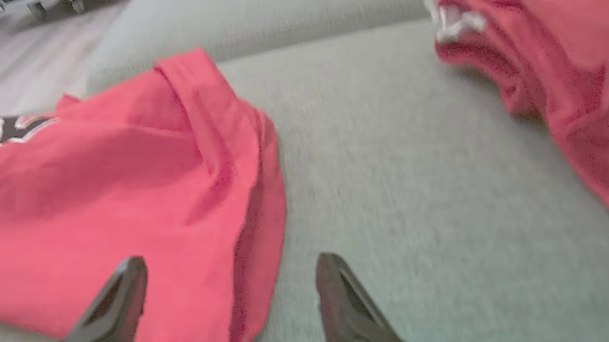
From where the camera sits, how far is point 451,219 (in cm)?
16.8

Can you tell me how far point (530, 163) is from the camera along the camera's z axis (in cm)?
19.0

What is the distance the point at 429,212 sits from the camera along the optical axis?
17.2cm

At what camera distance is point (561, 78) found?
0.184 m

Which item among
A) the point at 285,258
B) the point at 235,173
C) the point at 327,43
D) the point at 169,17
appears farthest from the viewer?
the point at 169,17

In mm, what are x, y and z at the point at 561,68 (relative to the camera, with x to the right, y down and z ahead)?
(97, -38, 186)

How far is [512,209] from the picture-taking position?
0.170 m

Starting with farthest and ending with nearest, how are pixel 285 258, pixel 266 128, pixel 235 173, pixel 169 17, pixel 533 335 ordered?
pixel 169 17 > pixel 266 128 > pixel 235 173 > pixel 285 258 > pixel 533 335

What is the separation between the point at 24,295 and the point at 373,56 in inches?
10.07

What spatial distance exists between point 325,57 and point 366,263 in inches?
7.89

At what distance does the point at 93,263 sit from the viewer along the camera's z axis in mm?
159

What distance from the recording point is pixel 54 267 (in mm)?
158

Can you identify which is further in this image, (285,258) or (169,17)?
(169,17)

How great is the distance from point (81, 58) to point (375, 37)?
1736 mm

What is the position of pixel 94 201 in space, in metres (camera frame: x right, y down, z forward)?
(-0.102, 0.014, 0.190)

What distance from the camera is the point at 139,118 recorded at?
0.209m

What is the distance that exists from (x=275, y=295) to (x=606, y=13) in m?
0.198

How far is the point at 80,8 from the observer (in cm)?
237.8

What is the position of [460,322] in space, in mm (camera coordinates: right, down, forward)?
(48, 47, 133)

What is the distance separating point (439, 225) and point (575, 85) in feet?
0.237

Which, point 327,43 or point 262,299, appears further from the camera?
point 327,43

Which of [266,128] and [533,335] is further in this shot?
[266,128]

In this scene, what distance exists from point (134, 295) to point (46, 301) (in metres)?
0.086
